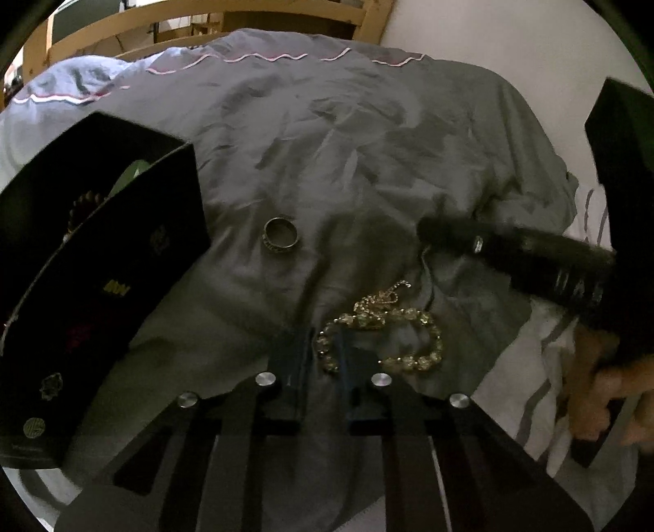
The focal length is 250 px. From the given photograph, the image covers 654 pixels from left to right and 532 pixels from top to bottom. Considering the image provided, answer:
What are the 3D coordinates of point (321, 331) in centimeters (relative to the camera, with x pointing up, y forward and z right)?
(-2.9, 12.2, -0.2)

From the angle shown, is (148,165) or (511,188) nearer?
(148,165)

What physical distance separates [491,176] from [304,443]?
28.8 cm

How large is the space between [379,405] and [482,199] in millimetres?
215

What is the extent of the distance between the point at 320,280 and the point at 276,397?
0.071 metres

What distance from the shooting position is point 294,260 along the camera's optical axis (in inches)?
5.15

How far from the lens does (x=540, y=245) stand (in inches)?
2.54

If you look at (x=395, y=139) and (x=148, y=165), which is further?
(x=395, y=139)

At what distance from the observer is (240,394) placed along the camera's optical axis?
0.226 ft

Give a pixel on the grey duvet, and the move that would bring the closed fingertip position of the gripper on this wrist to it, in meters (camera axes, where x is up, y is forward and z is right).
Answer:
[367,143], offset (0.141, 0.056, 0.035)

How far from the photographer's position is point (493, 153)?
28.6cm

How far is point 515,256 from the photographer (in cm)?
7.3

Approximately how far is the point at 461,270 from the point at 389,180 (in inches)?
3.31

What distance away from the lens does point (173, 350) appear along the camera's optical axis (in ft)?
0.308

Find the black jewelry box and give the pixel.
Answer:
(95,262)

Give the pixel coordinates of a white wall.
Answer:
(511,48)

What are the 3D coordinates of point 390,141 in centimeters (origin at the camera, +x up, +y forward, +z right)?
(11.3, 19.3, 5.7)

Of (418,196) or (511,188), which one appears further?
(511,188)

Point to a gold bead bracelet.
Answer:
[393,336]

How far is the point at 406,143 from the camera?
0.199 m

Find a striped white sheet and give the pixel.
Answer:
(531,388)

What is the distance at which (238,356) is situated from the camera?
10.2 centimetres
